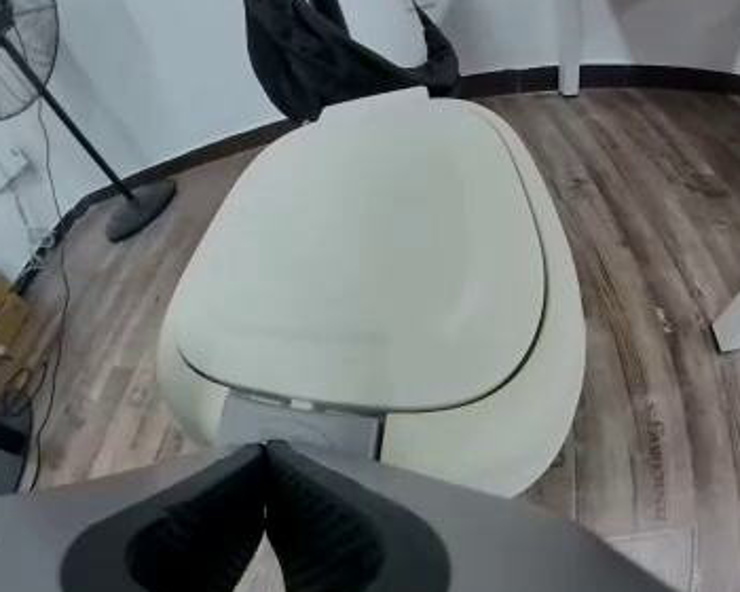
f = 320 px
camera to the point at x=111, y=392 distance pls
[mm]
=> Looks like 648 mm.
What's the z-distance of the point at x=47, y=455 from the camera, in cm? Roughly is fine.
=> 54 cm from the camera.
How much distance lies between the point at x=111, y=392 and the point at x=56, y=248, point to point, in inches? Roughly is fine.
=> Straight line: 57 in.
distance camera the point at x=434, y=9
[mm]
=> Estimated at 861 mm.
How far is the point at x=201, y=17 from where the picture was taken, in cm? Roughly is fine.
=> It's 82 cm away.
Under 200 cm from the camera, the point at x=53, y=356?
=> Yes
